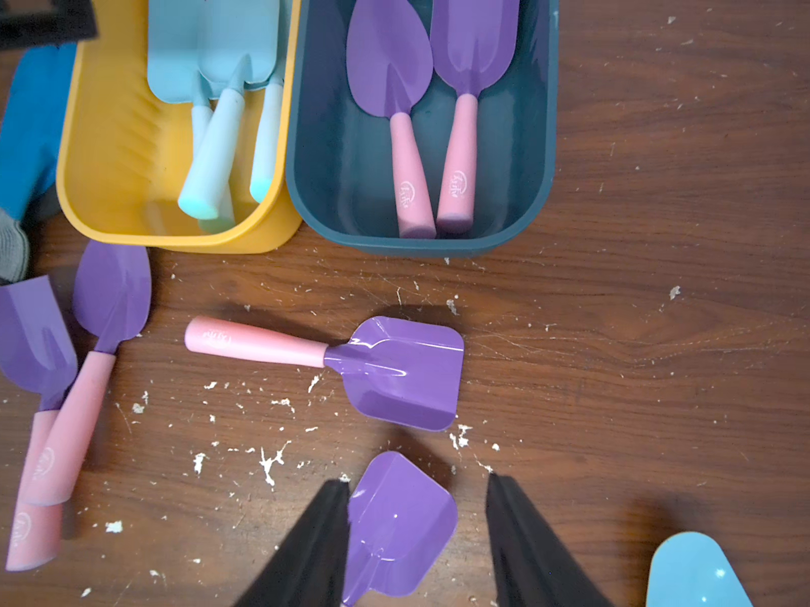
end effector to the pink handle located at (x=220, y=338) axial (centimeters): 15.5
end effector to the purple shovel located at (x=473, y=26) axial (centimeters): 27.4
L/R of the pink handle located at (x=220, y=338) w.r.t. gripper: left
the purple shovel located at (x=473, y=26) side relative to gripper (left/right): right
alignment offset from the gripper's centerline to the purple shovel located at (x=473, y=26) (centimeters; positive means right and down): 5.4, -15.2
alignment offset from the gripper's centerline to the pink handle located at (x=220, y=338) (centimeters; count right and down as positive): -13.8, 4.7
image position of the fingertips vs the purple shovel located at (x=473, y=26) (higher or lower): lower
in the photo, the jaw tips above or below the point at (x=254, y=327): below
